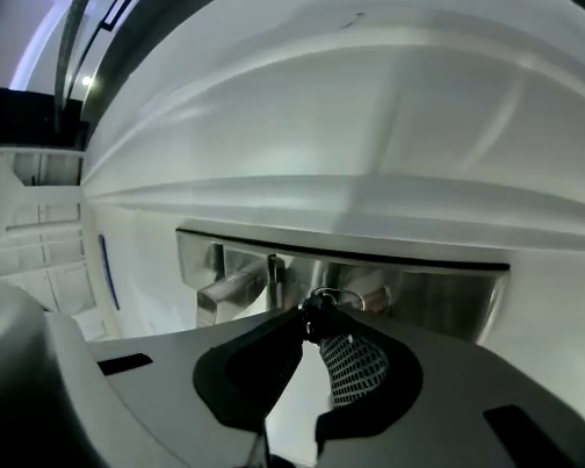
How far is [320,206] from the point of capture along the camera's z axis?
0.088m

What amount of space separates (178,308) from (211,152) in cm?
24.3

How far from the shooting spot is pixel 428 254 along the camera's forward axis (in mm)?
93

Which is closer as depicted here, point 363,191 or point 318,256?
point 363,191

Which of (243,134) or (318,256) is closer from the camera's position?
(243,134)

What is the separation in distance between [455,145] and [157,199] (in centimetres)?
23.0

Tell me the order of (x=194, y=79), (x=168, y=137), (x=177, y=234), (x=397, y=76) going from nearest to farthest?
(x=397, y=76) → (x=194, y=79) → (x=168, y=137) → (x=177, y=234)

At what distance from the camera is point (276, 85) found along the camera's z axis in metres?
0.075

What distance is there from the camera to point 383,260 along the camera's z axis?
0.335 ft

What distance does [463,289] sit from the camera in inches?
3.10

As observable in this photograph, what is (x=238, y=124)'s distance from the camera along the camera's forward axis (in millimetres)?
91

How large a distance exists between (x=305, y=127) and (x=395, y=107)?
4.3 centimetres

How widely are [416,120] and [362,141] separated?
0.087ft

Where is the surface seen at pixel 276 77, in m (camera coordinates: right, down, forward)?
(-0.010, -0.083, 0.074)

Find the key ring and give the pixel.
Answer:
[338, 296]

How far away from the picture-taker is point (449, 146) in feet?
0.177

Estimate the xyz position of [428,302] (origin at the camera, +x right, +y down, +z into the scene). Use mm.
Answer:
(86, 46, 91)

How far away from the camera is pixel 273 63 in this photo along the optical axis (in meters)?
0.071

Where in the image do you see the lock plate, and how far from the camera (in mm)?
(441, 299), 86 mm
